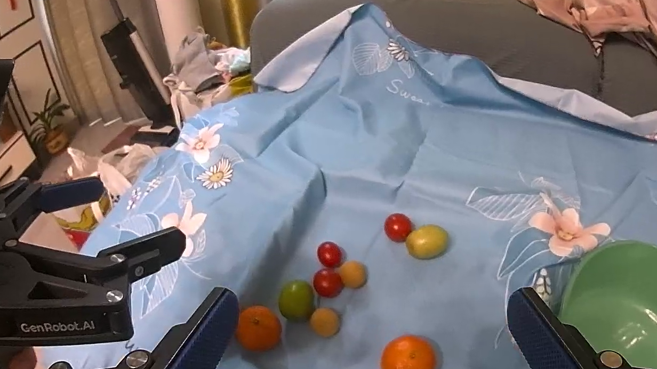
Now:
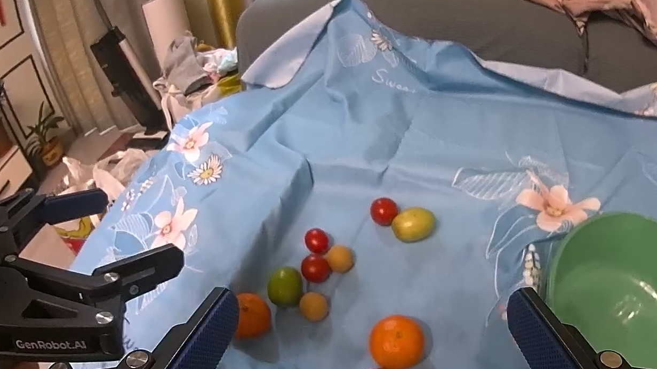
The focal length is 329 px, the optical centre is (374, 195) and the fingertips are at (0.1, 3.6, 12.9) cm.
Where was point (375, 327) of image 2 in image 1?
[388, 346]
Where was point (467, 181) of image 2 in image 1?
[482, 201]
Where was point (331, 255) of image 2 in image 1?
[344, 270]
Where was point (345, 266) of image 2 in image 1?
[358, 282]
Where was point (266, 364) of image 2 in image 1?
out of view
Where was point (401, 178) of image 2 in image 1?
[416, 194]
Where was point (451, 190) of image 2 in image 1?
[466, 210]
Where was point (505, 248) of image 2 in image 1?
[517, 270]
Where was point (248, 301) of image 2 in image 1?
[259, 314]
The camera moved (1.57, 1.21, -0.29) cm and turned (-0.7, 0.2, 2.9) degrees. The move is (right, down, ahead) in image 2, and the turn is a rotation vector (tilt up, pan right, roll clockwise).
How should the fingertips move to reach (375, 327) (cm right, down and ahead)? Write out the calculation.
Same point in image 1: (388, 346)
Lens distortion: too large to triangulate
Depth by eye ≈ 24.9 cm
Right of the camera ≈ 0.1 cm
Down from the camera ≈ 10.7 cm
Offset = (right, down, depth) − fingertips = (0.1, 10.7, 24.9) − (0.1, 3.6, 12.9) = (0.0, 7.1, 12.0) cm
Between the fingers? no
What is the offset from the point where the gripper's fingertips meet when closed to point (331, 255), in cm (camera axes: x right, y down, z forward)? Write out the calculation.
Same point in image 1: (344, 270)
Lens distortion: small
With the camera's turn undone = (344, 270) rotated by (0.7, -0.2, -2.9) degrees = (347, 267)
Shift in x = 347 − 331 = 16 px
Pixels from centre = 347 − 374 = -27 px
Depth = (focal length × move right − pixels from centre × move ahead) / shift = (329 × 1.57 − (-27) × (-0.29)) / 16 = (516.53 − 7.83) / 16 = 508.7 / 16 = 31.8 cm
Right of the camera ≈ -4.2 cm
Down from the camera ≈ 6.0 cm
Offset = (right, down, depth) − fingertips = (-4.2, 6.0, 31.8) − (0.1, 3.6, 12.9) = (-4.3, 2.4, 18.9) cm
Between the fingers? no
